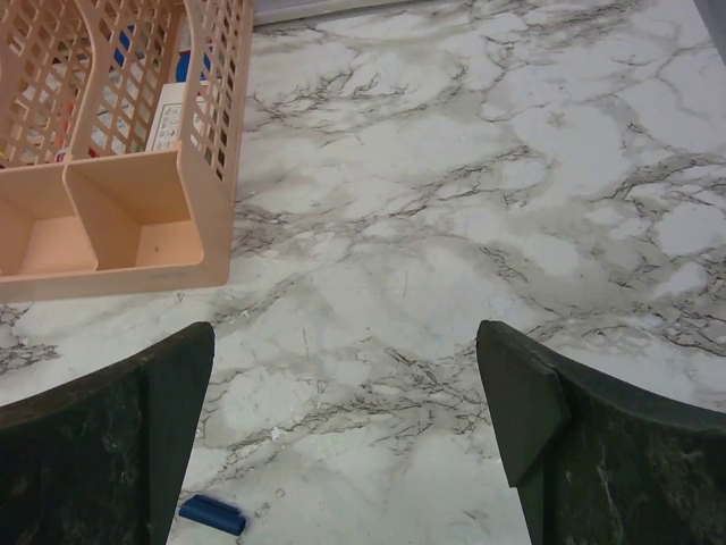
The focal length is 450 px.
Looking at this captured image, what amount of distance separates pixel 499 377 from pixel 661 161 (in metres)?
0.31

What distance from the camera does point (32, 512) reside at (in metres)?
0.07

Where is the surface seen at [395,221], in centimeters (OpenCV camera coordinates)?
(2.4, -4.1, 35.1)

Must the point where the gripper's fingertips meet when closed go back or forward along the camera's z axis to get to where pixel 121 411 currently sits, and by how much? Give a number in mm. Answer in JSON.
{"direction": "back", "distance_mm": 58}

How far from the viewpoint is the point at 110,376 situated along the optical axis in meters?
0.10

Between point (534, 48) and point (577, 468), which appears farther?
point (534, 48)

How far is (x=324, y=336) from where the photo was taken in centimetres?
32.3

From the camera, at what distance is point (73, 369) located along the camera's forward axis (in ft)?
1.11

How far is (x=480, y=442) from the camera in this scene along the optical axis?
0.928 feet

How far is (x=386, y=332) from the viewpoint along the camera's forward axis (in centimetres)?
31.8

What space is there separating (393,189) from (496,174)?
0.08 metres

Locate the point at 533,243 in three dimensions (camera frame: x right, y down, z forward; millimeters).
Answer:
(125, -23, 329)

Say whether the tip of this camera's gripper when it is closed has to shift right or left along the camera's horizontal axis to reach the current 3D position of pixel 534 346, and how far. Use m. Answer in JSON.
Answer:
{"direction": "right", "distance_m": 0.051}

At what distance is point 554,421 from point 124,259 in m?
0.35

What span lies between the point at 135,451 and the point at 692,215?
37.5cm

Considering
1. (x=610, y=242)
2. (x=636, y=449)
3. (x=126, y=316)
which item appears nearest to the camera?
(x=636, y=449)

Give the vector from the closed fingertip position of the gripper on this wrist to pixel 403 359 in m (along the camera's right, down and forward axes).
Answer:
(0.033, 0.040, 0.160)

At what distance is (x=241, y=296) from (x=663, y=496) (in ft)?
1.03

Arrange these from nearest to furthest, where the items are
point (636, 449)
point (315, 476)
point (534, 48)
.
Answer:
1. point (636, 449)
2. point (315, 476)
3. point (534, 48)

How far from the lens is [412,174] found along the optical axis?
1.200ft

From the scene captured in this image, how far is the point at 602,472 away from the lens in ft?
0.24

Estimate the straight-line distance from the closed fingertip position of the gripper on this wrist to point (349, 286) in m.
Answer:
0.19

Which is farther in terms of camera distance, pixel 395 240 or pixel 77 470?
pixel 395 240

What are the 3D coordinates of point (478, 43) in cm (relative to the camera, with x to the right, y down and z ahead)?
(10.5, -21.5, 41.2)

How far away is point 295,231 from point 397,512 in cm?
21.5

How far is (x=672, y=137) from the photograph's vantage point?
34.8 cm

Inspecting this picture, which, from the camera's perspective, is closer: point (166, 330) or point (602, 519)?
point (602, 519)
